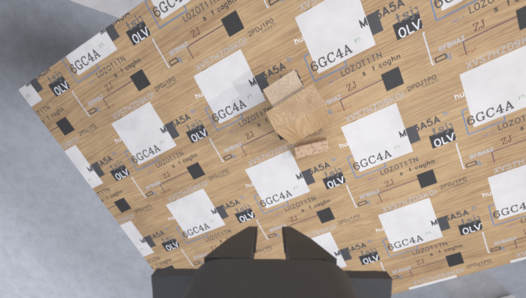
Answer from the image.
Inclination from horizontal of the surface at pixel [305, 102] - 30 deg
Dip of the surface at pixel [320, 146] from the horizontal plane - 0 deg
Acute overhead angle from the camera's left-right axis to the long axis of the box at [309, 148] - 16 deg
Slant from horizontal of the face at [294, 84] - 0 deg
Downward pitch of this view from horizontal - 72 deg
